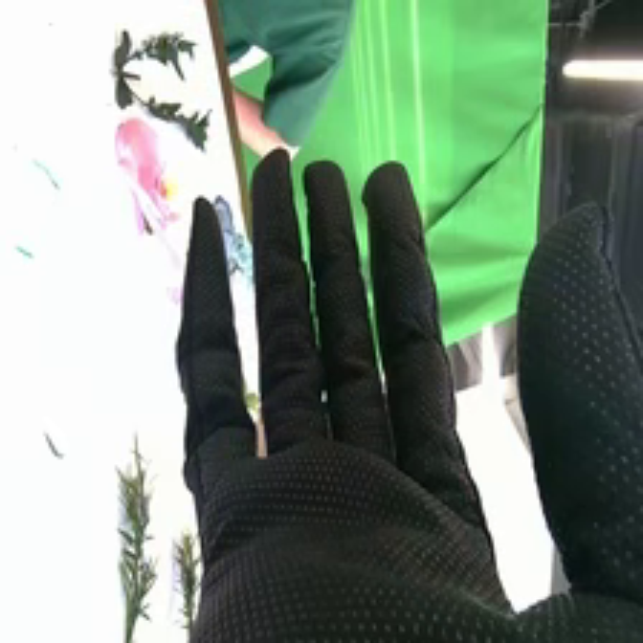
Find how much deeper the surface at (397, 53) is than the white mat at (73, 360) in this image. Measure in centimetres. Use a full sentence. The surface at (397, 53) is farther from the camera than the white mat at (73, 360) by 132 cm.
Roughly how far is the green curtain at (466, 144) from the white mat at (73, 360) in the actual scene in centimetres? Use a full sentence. distance from the green curtain at (466, 144) to the white mat at (73, 360) is roughly 171 cm
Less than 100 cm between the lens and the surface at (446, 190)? no
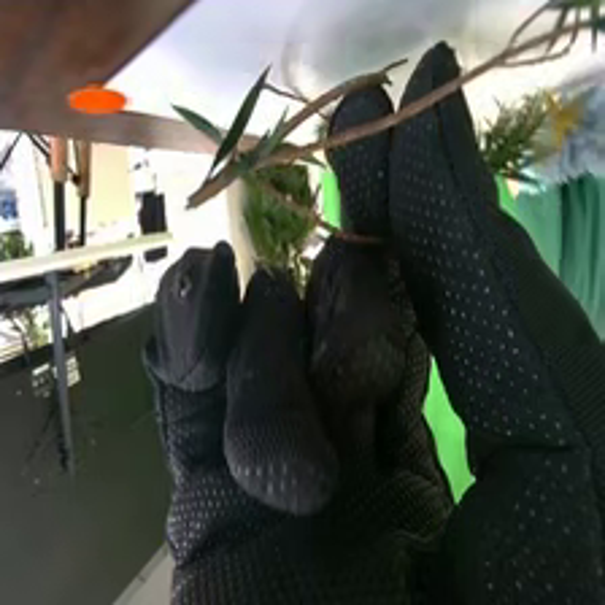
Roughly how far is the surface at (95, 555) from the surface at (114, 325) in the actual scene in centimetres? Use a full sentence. distance from the surface at (95, 555) to the surface at (114, 325) is roughly 28 cm
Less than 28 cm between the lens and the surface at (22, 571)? no
